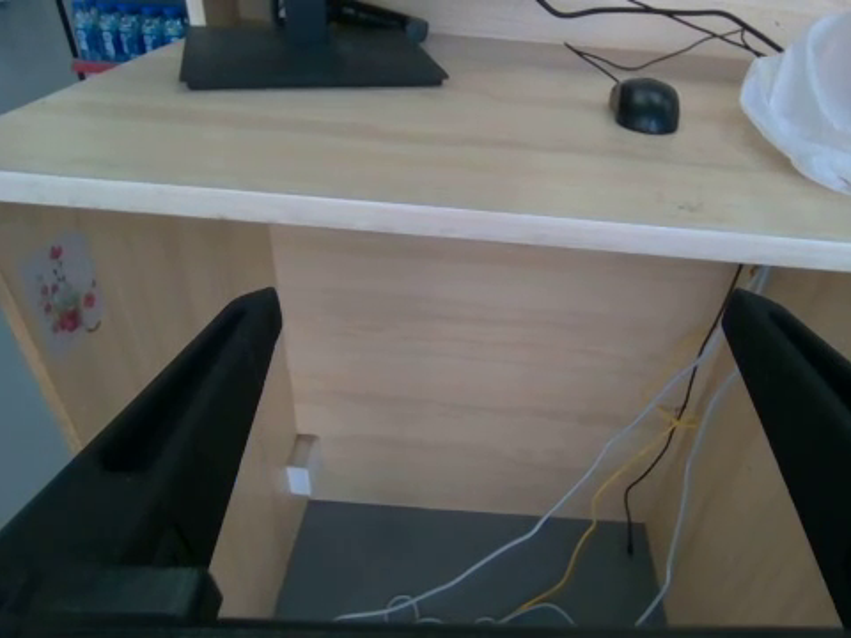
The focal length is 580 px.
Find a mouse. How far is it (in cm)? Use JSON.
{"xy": [644, 98], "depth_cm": 45.4}
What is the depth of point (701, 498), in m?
0.979
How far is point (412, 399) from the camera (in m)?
1.035
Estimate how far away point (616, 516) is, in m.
1.184
